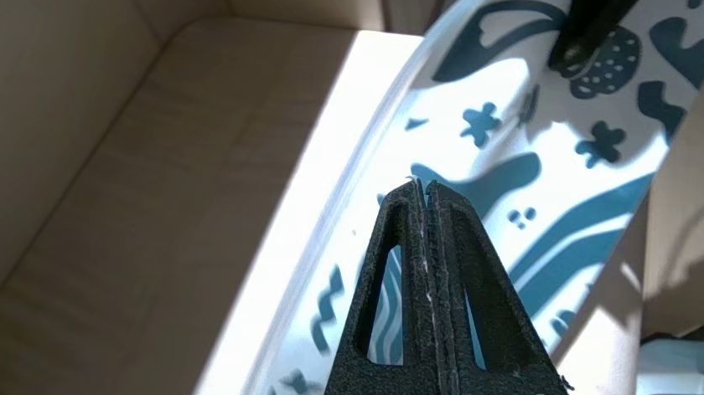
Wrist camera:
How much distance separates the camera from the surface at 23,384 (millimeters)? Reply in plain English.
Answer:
The camera sees the surface at 23,384 at a depth of 298mm.
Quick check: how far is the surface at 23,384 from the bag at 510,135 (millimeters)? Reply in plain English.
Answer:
From the surface at 23,384 to the bag at 510,135 it is 289mm.
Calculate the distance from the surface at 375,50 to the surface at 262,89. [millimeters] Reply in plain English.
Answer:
The real-world distance between the surface at 375,50 and the surface at 262,89 is approximately 85mm.
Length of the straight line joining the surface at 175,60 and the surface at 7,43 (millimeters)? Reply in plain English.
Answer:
Measured in 3D, the distance from the surface at 175,60 to the surface at 7,43 is 125mm.
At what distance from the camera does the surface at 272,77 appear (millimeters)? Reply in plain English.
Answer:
From the lens, the surface at 272,77 is about 397mm away.
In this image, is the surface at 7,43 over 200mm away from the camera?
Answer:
yes
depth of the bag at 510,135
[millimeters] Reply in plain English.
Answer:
The distance between the lens and the bag at 510,135 is 160mm.
